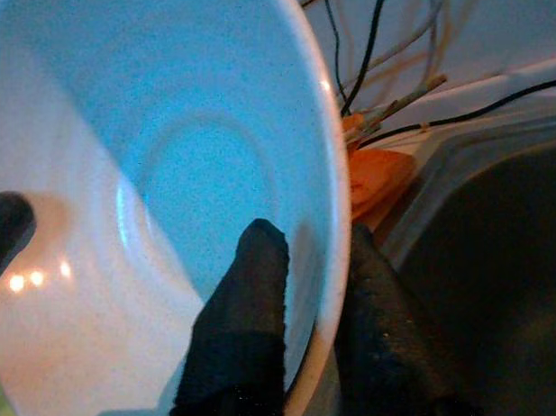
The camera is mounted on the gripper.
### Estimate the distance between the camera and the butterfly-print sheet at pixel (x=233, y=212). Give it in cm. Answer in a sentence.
No butterfly-print sheet in view, so I can't say.

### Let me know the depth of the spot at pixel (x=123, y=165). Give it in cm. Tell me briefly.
About 15.9 centimetres.

